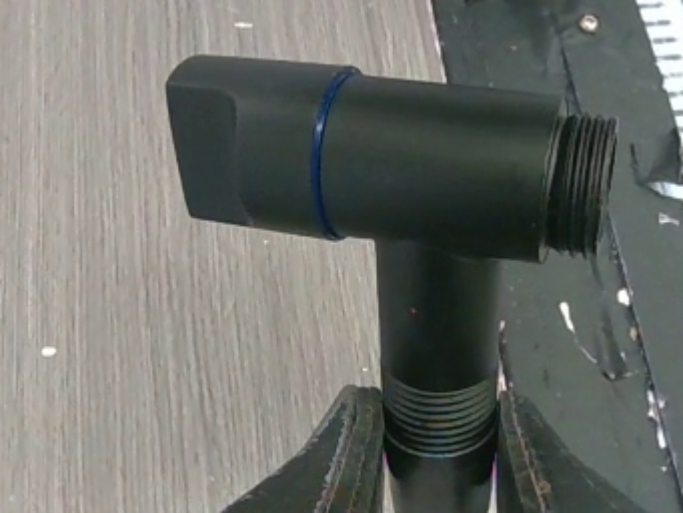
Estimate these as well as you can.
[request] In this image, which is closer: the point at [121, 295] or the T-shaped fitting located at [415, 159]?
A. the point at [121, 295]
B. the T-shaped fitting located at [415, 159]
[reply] B
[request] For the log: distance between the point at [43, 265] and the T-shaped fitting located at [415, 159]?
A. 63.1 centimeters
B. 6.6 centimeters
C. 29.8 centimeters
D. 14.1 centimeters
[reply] C
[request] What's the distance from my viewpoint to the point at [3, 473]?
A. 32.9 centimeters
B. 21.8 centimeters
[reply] A
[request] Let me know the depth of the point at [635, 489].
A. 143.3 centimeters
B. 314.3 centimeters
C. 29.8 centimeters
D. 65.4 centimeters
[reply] C
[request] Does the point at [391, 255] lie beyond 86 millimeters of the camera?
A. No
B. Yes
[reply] B
